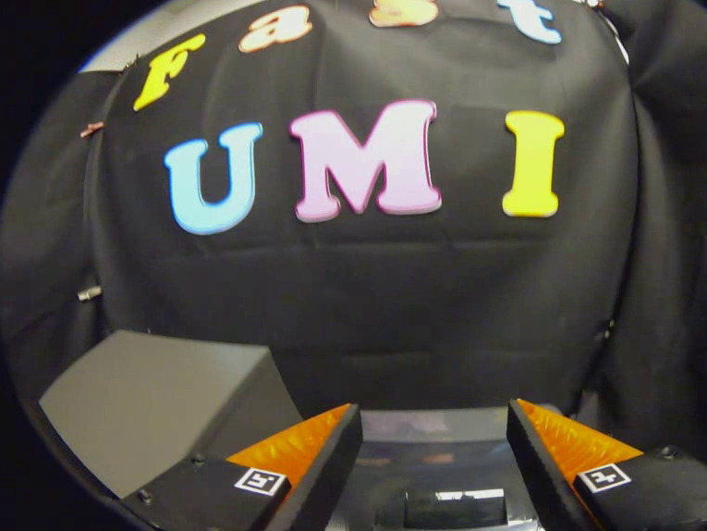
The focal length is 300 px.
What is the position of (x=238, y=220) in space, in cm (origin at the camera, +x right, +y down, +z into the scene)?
(-31.6, -13.9, 77.6)

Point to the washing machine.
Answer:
[443,514]

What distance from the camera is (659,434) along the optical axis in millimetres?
382

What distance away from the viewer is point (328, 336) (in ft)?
2.75

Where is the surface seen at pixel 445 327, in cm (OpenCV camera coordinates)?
(24.5, 19.1, 77.4)

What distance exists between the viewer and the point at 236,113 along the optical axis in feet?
2.26

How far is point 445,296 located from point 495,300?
138 mm

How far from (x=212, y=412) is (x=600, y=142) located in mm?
1008

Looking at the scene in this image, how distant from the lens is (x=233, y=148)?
720mm

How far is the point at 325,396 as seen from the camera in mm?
910

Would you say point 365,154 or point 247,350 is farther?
point 365,154

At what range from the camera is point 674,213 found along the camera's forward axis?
0.43m

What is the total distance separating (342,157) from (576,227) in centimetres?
63.5

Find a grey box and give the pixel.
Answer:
[152,399]

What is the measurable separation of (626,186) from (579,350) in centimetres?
61.2

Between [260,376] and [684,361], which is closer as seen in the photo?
[260,376]

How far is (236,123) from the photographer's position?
2.293ft

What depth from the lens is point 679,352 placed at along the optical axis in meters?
0.40

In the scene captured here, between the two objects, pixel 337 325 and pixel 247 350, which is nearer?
pixel 247 350
